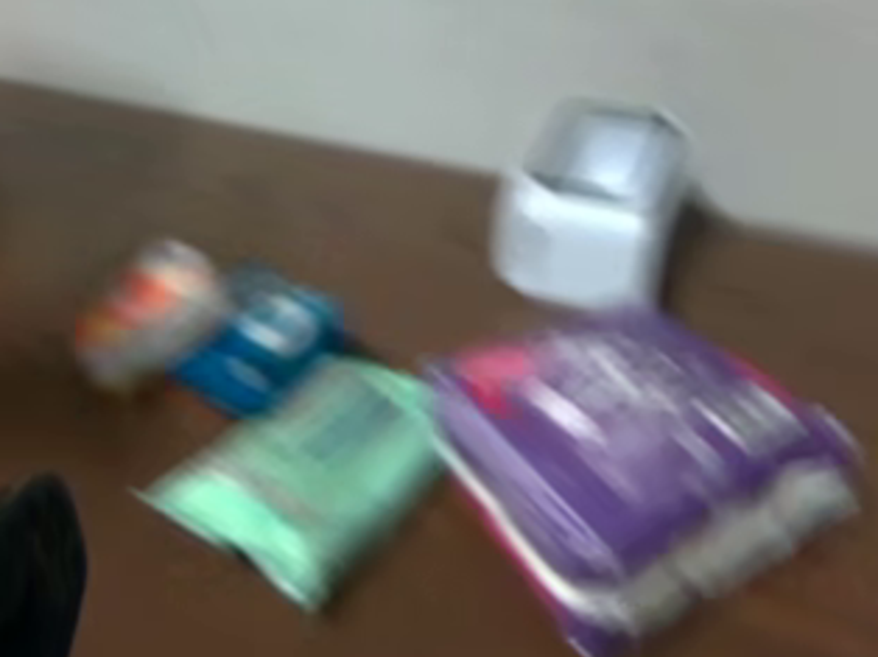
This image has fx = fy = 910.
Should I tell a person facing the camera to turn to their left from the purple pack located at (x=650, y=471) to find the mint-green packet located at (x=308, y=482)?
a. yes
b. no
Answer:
b
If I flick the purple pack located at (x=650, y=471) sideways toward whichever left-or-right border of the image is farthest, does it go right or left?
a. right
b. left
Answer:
b
